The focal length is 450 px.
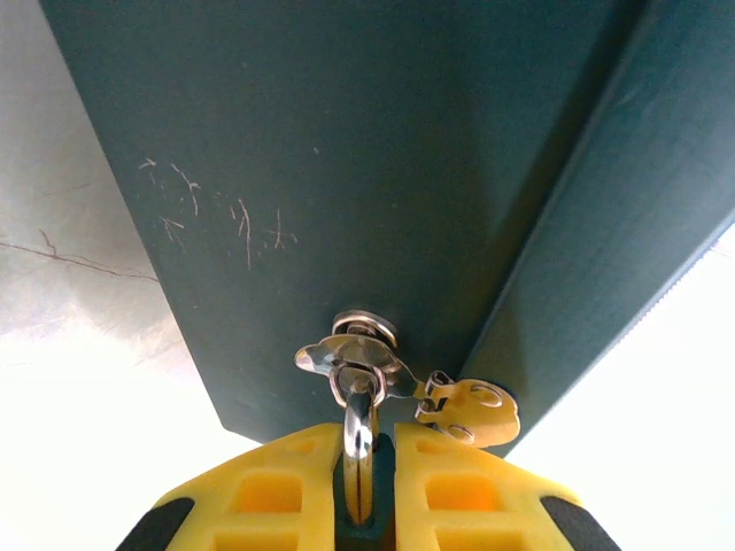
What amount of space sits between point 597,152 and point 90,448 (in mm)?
157

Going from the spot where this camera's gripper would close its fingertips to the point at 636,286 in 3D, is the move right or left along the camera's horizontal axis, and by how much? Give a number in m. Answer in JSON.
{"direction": "right", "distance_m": 0.035}

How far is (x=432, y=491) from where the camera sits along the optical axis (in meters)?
0.07

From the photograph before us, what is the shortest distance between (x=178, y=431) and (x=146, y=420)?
26 millimetres

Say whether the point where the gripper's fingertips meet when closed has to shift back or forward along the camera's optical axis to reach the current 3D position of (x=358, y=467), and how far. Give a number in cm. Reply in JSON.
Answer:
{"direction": "back", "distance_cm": 2.3}

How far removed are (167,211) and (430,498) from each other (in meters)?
0.07

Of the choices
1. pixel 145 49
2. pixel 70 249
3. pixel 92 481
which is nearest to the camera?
pixel 145 49

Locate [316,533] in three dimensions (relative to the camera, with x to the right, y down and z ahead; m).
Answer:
(-0.006, 0.032, 0.056)

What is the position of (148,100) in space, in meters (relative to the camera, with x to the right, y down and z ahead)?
(-0.033, -0.027, 0.069)

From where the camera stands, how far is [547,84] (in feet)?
0.15

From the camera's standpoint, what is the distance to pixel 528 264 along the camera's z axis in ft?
0.20

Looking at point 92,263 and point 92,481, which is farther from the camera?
point 92,481

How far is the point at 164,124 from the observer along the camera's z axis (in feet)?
0.23

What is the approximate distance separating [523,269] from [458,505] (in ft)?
0.13

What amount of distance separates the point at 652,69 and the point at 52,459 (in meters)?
0.16

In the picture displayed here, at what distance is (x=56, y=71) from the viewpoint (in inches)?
3.16

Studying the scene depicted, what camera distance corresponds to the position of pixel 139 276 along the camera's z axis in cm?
12.2

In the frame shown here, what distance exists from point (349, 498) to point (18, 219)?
3.19 inches

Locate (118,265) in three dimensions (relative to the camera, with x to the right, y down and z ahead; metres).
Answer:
(-0.061, -0.003, 0.114)

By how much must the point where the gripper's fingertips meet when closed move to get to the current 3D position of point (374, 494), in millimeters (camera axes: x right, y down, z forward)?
(1, 0, -20)

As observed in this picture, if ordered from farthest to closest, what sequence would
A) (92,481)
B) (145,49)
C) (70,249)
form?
(92,481), (70,249), (145,49)

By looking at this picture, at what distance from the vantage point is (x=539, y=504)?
6.0 centimetres

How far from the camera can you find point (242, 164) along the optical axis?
71 mm

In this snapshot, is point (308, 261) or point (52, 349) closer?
point (308, 261)

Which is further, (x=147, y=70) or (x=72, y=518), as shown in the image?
(x=72, y=518)

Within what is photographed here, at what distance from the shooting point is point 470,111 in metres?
0.05

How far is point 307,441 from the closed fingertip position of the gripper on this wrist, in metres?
0.02
